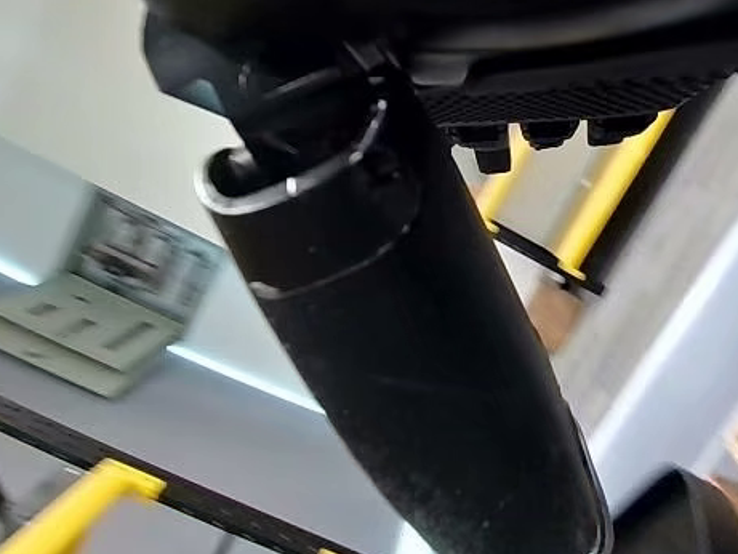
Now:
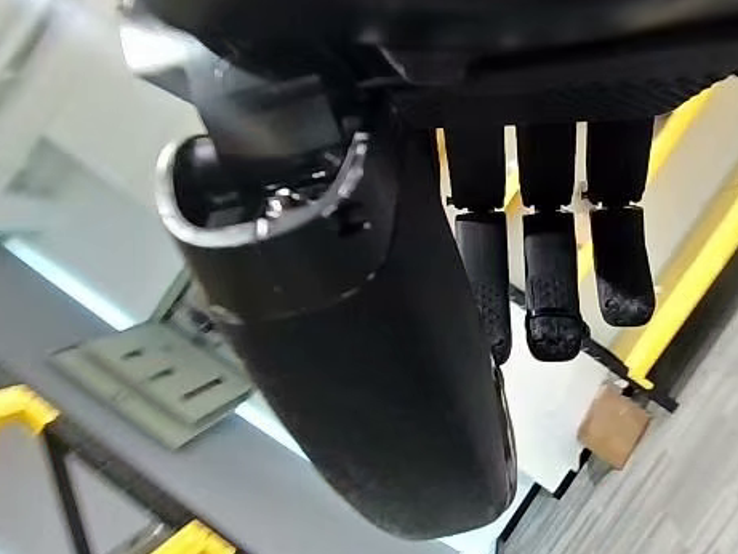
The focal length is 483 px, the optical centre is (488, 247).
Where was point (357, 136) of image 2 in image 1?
moved
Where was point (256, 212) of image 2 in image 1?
on the gripper
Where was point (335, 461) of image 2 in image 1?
on the gripper
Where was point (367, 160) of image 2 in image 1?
moved
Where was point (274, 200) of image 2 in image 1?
moved
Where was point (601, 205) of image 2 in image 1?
moved
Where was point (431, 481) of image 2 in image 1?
on the gripper
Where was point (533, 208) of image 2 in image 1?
moved
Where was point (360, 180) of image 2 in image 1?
moved
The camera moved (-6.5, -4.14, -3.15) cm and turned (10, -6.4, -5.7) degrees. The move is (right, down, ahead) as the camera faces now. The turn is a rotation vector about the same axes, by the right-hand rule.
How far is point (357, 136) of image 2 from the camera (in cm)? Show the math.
In image 1: it moved, so can't triangulate
Estimated depth ≈ 5.7 cm
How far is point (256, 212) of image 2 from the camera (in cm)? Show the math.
In image 1: it moves with the camera, so can't triangulate
Estimated depth ≈ 6.1 cm
